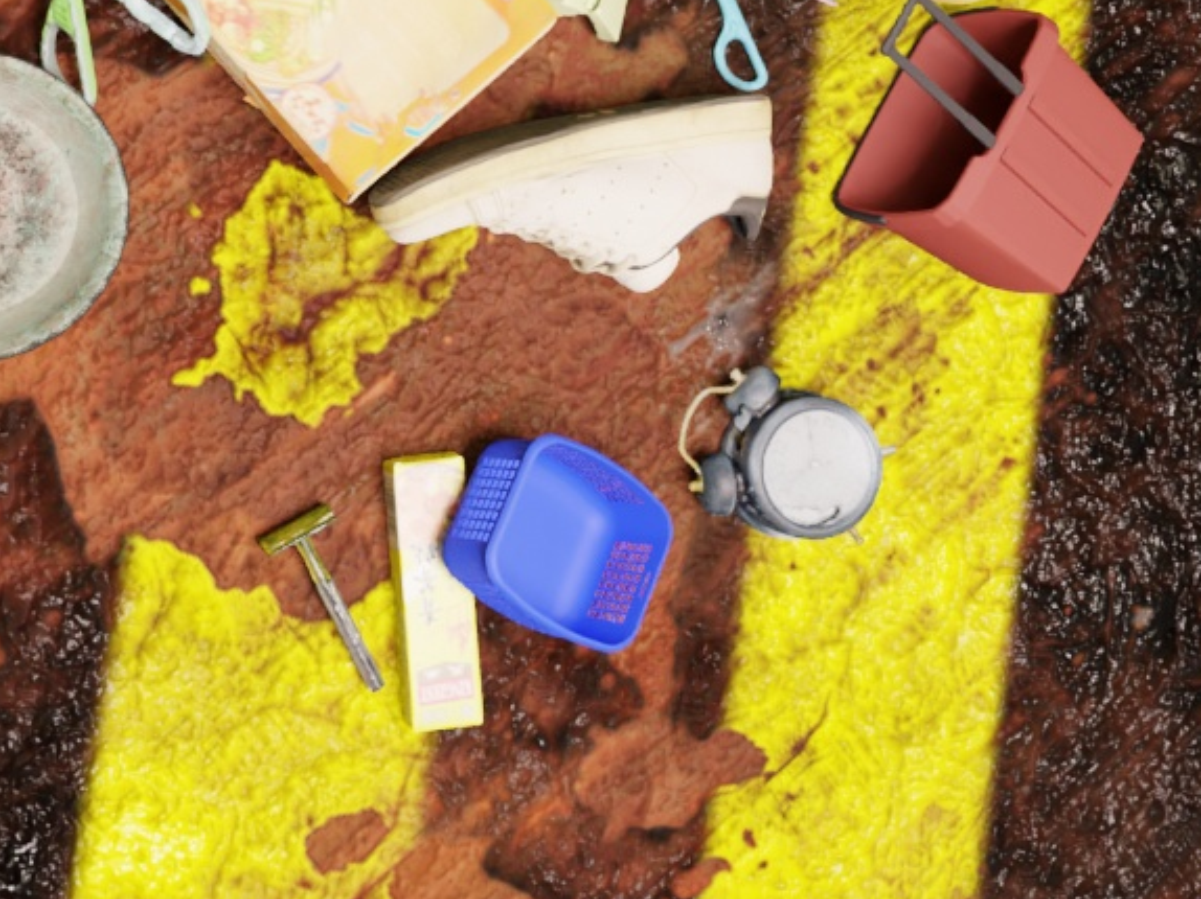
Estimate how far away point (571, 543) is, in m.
1.012
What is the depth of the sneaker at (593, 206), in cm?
106.2
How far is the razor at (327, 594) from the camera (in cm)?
103.7
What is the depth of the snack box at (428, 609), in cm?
105.0
